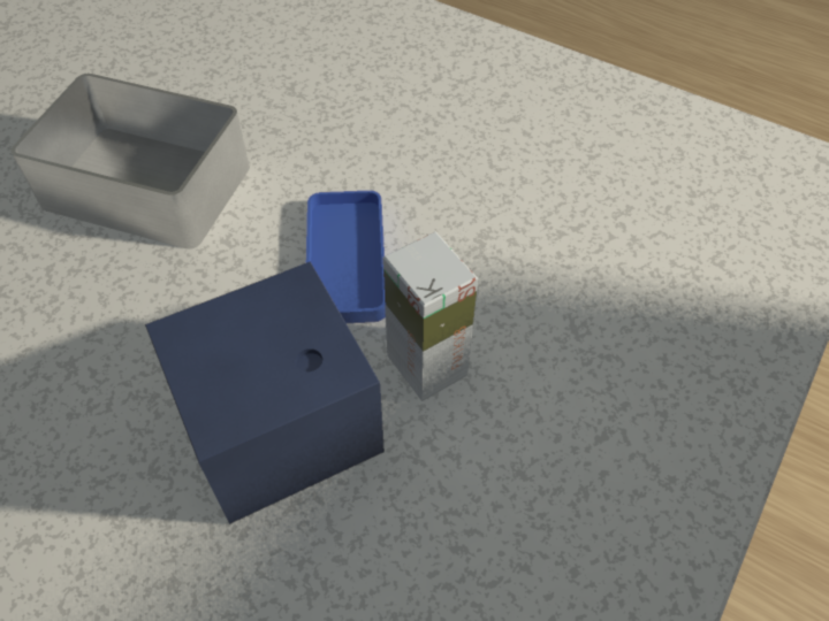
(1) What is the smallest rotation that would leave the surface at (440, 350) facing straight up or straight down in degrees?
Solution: 90
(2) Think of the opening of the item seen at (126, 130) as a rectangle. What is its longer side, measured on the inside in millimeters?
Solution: 93
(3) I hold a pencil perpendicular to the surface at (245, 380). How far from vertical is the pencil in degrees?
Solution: 0
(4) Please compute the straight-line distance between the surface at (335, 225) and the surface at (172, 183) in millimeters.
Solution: 98
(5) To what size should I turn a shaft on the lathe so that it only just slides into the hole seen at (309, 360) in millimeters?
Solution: 11
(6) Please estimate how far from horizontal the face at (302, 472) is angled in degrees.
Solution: 90
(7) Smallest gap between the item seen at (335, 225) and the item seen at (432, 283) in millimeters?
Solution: 19
